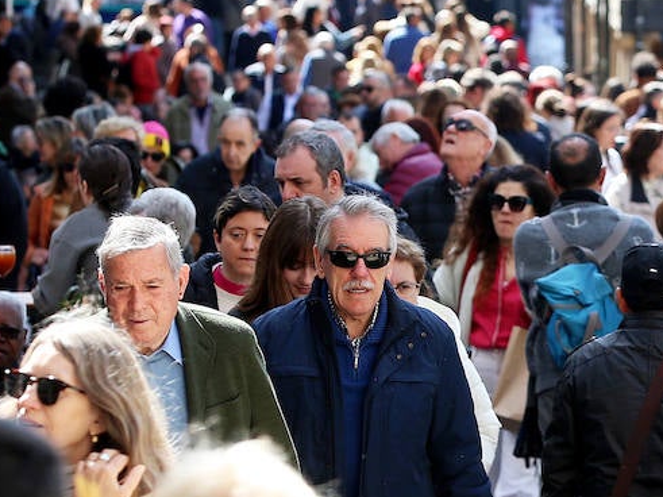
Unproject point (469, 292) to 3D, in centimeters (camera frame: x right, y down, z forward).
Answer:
(54, 17, 1970)

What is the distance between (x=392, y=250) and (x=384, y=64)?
91.8 feet

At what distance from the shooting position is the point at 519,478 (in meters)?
19.4

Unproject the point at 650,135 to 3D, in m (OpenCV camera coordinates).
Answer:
(1.53, -0.54, 24.25)

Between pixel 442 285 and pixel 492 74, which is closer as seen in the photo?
pixel 442 285

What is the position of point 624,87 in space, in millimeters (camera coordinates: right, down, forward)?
(2527, -1392, 43439)

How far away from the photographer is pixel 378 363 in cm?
1291

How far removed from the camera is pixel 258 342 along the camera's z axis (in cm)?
1301

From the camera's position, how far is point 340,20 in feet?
252

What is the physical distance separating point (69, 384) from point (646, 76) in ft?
102

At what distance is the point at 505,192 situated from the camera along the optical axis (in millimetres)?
19171

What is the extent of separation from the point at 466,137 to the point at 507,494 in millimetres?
3807

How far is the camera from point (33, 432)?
5.73 m

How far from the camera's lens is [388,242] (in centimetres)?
1308

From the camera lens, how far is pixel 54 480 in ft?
18.2

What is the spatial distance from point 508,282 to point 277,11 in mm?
39862

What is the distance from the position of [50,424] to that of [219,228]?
6.85 m

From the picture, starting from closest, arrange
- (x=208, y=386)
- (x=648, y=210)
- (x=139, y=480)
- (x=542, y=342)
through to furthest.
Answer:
1. (x=139, y=480)
2. (x=208, y=386)
3. (x=542, y=342)
4. (x=648, y=210)

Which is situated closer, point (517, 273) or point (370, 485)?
point (370, 485)

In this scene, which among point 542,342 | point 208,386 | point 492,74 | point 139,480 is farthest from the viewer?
point 492,74

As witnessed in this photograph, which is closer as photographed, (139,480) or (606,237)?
(139,480)

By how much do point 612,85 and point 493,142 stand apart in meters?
19.8

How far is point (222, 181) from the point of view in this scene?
23728mm
